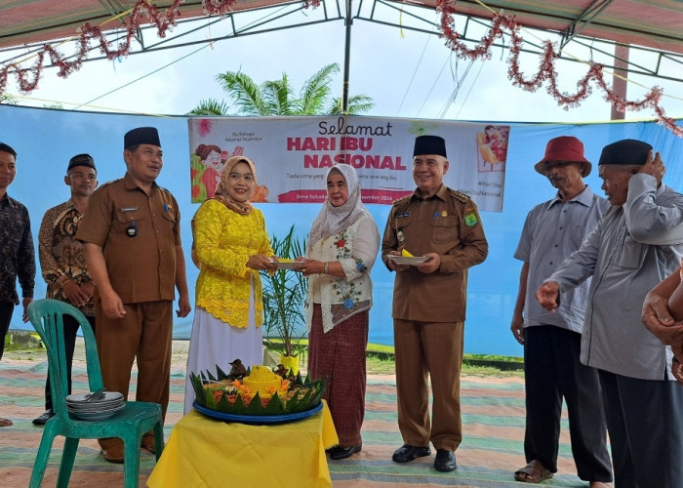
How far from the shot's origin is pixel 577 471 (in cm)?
351

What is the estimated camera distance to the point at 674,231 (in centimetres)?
233

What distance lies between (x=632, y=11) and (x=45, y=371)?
19.8ft

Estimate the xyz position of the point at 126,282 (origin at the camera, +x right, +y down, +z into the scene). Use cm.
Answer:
(-113, 20, 340)

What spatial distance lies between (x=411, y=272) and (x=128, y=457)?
1.80 meters

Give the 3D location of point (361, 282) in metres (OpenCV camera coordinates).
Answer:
(0.11, 0.22, 3.65)

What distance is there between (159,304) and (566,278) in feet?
6.87

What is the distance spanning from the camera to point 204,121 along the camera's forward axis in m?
6.11

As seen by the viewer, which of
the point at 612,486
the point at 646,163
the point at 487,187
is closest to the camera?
the point at 646,163

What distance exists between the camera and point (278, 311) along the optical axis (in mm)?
5969

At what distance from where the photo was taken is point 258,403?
2043 millimetres

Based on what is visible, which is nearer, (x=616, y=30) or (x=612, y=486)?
(x=612, y=486)

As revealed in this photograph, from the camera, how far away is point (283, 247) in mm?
6230

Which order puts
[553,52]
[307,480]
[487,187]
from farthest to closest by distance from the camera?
[487,187], [553,52], [307,480]

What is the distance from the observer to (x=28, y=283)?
14.7 feet

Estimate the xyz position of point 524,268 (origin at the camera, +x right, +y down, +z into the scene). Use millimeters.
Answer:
(1075, 146, 3816)

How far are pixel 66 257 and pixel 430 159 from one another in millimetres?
2385

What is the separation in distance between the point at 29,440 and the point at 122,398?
1.66 meters

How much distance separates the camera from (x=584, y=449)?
3.20 meters

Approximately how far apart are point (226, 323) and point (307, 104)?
1000 centimetres

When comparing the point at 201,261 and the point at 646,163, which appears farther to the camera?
the point at 201,261

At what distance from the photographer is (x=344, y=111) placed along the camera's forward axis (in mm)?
6254
